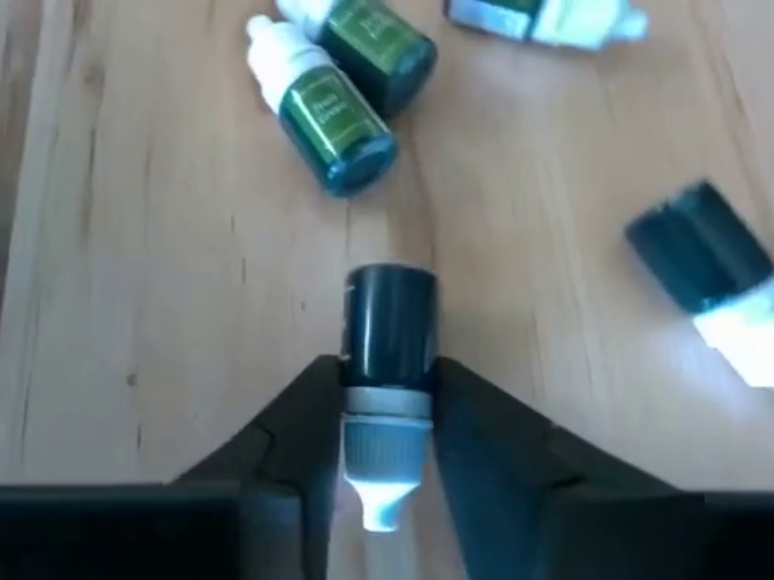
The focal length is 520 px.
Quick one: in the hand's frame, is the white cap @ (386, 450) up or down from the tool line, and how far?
0.1 inches down.
